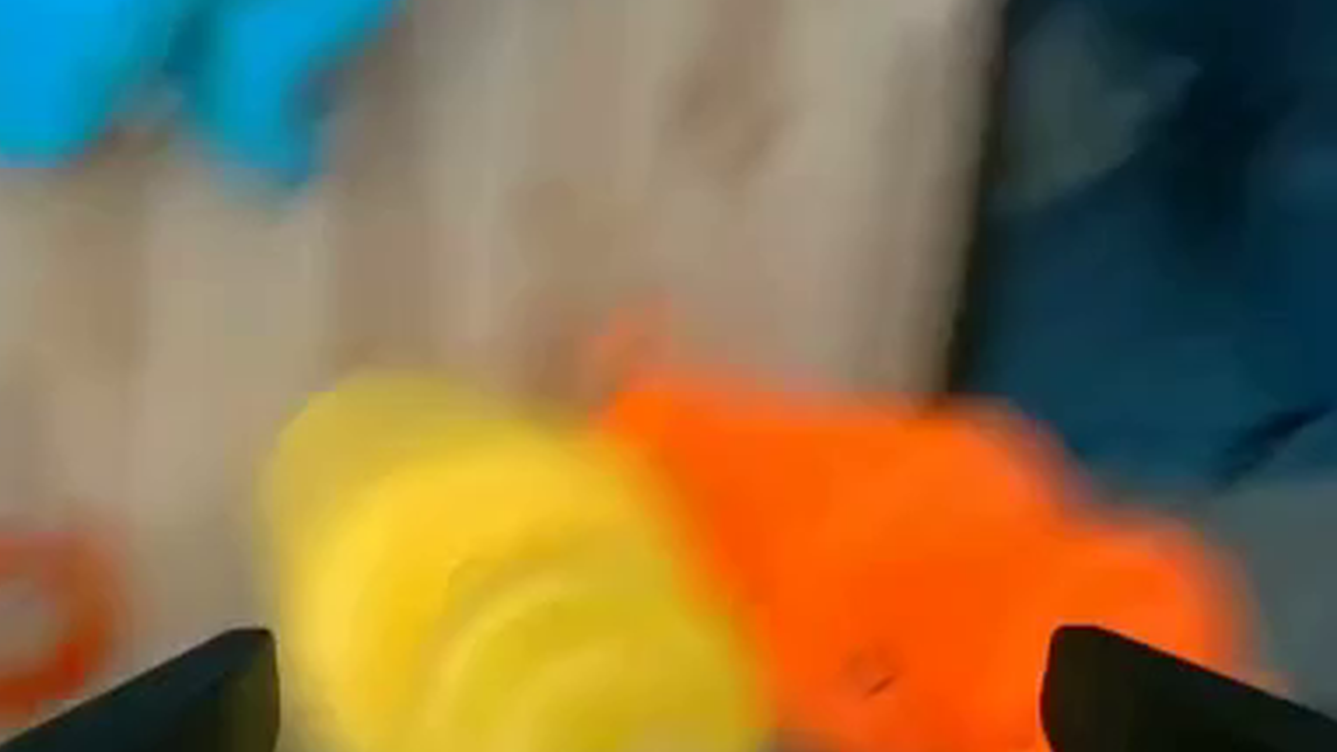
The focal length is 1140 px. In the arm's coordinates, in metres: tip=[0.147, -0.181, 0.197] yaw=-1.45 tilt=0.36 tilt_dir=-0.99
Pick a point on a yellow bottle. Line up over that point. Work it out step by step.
Yellow bottle: pixel (526, 711)
Where the gripper would land: (486, 511)
Gap right in the picture ≈ -0.006 m (measured in the arm's xy plane; from this camera angle, the point appears right of the landing spot)
Gap up in the picture ≈ -0.015 m
Picture right, in the arm's axes = (cos(yaw), sin(yaw)) = (cos(-1.45), sin(-1.45)) = (0.121, -0.993)
Picture up, in the arm's axes = (-sin(yaw), cos(yaw)) = (0.993, 0.121)
Move = gap right × picture right + gap up × picture up = -0.006 × (0.121, -0.993) + (-0.015) × (0.993, 0.121) = (-0.016, 0.004) m
Goal = tip + move = (0.147, -0.181) + (-0.016, 0.004) = (0.131, -0.177) m
Length of the move = √((-0.016)² + 0.004²) = 0.016 m
Lined up before the move (within 0.02 m)? 0.016 < 0.02, so yes
